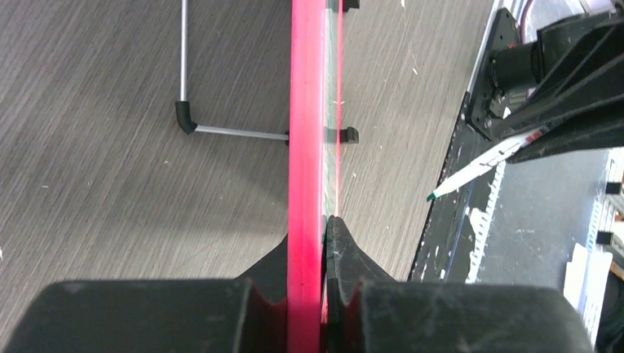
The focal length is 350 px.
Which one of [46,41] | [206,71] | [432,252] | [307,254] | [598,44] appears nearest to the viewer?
[307,254]

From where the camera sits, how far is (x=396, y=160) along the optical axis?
415 millimetres

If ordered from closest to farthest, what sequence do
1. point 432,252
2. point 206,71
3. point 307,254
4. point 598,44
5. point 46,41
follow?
point 307,254, point 598,44, point 46,41, point 206,71, point 432,252

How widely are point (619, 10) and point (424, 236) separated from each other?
0.999 feet

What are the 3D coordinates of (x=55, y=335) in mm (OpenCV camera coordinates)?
(-23, 14, 32)

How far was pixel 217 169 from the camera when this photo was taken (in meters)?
0.303

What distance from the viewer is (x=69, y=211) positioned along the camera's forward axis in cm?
24.8

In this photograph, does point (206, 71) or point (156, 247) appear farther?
point (206, 71)

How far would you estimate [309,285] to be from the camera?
0.251 feet

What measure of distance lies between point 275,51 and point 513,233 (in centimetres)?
46.2

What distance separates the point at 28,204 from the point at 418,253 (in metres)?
0.384

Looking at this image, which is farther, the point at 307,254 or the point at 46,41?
the point at 46,41

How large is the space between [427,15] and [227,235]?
36.2 centimetres

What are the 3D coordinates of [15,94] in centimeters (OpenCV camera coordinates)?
(-19.3, -5.4, 23.4)

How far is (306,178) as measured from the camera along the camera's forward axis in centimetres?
8.0

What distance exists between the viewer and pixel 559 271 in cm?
62.8

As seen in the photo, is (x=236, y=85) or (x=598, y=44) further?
(x=236, y=85)

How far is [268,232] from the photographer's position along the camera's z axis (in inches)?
12.89

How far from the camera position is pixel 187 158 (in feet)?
0.950

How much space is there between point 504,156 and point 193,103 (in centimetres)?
23.5

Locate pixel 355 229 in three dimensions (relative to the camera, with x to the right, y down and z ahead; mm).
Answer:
(47, 58, 381)

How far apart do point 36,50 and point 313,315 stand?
0.894 ft

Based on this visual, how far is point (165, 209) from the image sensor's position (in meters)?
0.281
